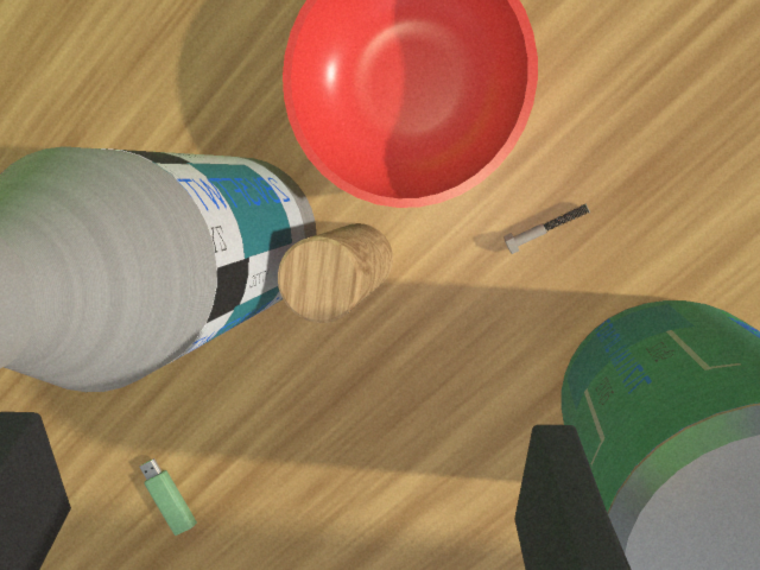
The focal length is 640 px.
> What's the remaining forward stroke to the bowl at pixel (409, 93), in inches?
5.8
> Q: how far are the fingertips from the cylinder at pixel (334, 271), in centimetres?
8.3
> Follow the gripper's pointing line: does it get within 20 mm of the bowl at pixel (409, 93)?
no
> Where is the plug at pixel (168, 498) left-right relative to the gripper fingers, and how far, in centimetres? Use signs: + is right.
-7.4
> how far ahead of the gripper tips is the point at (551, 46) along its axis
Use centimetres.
14.8
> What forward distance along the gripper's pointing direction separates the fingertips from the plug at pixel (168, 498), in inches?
4.2
